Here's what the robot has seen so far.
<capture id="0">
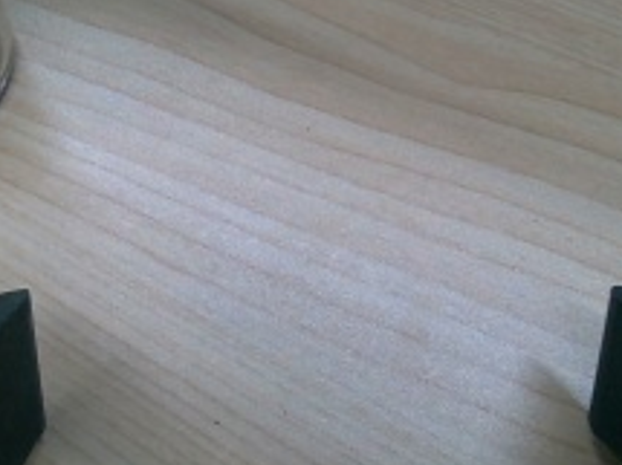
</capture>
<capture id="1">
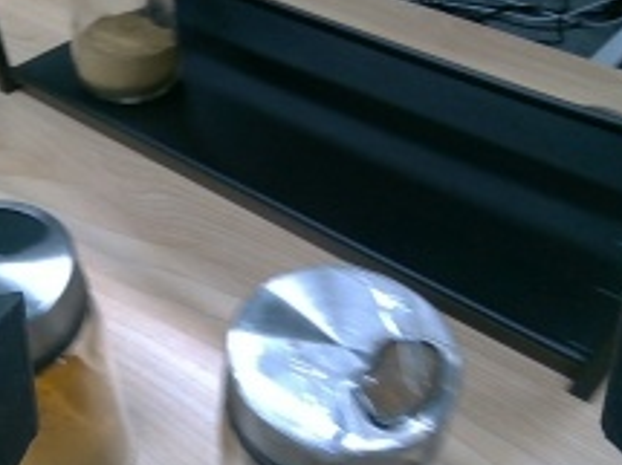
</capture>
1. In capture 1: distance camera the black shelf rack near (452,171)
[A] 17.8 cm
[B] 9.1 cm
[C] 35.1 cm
C
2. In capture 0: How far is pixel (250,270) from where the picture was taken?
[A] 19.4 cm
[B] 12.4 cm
B
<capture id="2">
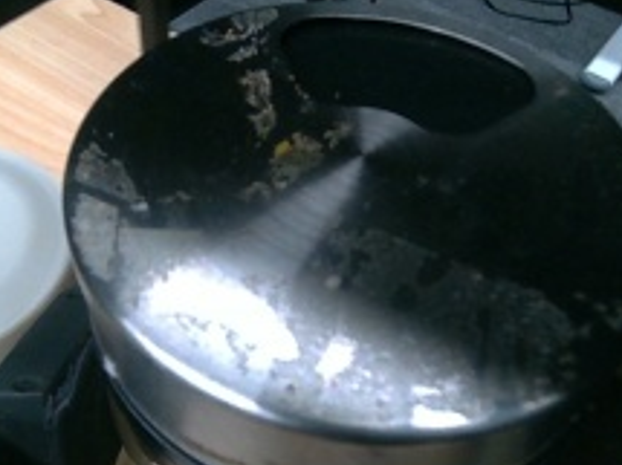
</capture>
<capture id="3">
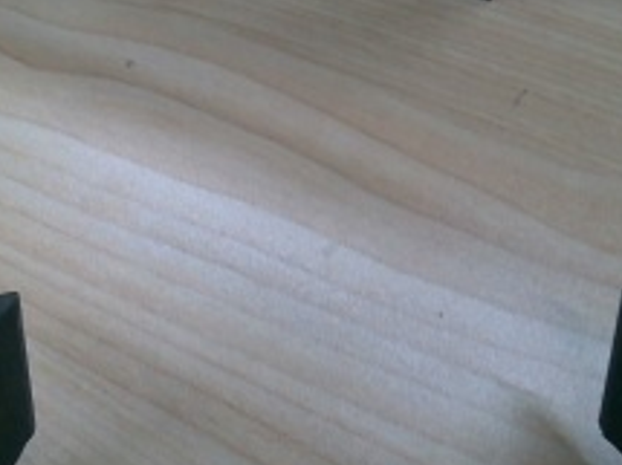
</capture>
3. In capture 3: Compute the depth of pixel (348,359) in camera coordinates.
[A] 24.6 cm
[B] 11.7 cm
B
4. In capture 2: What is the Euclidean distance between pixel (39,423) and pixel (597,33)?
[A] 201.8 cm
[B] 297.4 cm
A
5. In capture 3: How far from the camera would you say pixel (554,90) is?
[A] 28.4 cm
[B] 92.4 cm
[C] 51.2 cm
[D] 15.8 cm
D
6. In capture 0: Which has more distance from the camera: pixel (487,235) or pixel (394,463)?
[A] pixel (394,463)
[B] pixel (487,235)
B
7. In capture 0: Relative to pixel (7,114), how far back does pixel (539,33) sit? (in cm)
2.4 cm.
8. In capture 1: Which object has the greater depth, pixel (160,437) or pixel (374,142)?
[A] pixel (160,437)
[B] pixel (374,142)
B
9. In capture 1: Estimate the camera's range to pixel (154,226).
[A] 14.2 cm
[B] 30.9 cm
B
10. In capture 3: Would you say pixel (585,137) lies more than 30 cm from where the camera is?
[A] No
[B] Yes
A
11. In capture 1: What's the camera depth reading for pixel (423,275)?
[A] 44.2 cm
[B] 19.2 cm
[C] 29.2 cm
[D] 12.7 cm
C
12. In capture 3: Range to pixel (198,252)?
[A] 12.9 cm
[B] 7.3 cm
A
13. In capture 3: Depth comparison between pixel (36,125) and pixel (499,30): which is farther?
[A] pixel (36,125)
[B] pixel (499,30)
B
